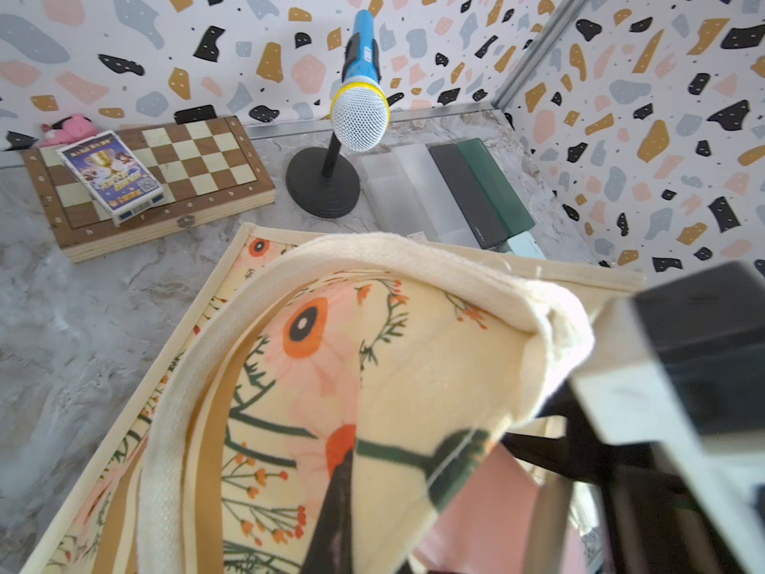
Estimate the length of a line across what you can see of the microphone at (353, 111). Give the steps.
Real size ≈ 20.7 cm
Edge pixels: (310, 213), (377, 57)
Size in pixels = √((377 - 310)² + (213 - 57)²) = 170 px
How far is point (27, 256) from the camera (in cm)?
33.5
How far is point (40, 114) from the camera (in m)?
0.367
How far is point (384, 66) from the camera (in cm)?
53.1
